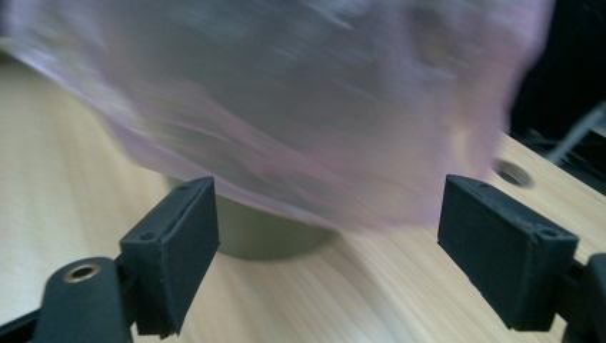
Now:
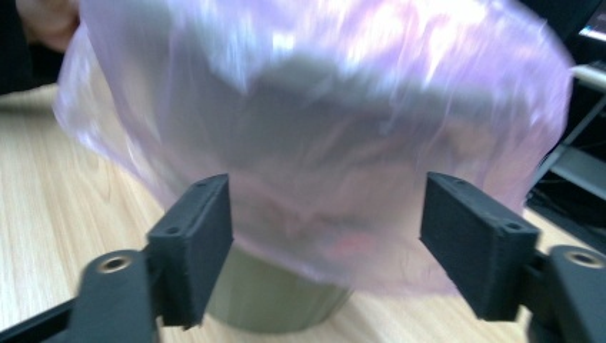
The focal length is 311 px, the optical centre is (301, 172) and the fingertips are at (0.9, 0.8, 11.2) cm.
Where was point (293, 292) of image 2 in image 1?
[279, 226]
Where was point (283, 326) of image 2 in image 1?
[270, 254]
